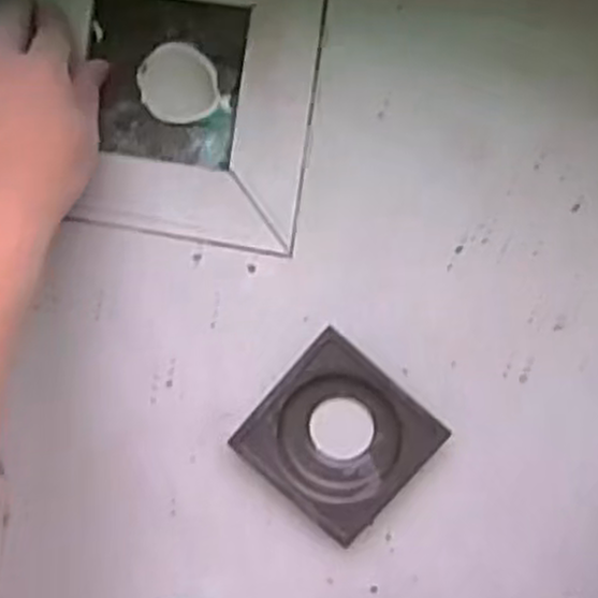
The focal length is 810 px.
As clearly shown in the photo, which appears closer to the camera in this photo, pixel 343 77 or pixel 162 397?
pixel 343 77

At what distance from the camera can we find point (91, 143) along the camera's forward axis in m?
0.465

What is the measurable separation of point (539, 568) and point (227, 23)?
1.307 feet

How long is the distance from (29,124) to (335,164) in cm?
17.5

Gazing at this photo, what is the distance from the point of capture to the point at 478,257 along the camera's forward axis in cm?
49.0

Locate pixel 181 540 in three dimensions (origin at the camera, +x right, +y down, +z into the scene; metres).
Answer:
(-0.075, 0.157, 0.552)

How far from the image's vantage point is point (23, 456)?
0.562 meters

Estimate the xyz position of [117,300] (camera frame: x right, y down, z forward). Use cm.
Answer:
(-11.4, 0.0, 53.2)

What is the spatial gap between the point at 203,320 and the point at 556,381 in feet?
0.738

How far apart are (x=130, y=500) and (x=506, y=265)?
28.7cm

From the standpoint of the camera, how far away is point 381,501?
0.506m

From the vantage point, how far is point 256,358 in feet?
1.724

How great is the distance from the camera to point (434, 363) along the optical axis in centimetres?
50.6

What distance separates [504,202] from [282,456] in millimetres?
209

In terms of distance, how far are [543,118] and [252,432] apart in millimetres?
261

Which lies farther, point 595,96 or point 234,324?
point 234,324

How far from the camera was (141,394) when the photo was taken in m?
0.541

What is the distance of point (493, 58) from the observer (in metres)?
0.468

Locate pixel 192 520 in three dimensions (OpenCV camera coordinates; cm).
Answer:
(-6.8, 14.3, 54.8)

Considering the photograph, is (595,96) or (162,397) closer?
(595,96)

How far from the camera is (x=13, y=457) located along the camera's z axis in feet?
1.848
